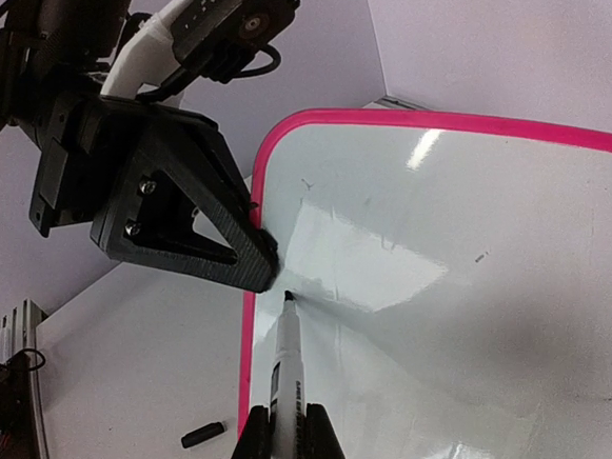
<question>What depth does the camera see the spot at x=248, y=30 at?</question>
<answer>13.7 cm</answer>
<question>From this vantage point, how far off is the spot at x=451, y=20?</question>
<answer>45.3 cm</answer>
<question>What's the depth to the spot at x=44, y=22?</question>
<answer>13.7 cm</answer>
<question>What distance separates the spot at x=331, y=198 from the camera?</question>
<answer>13.1 cm</answer>
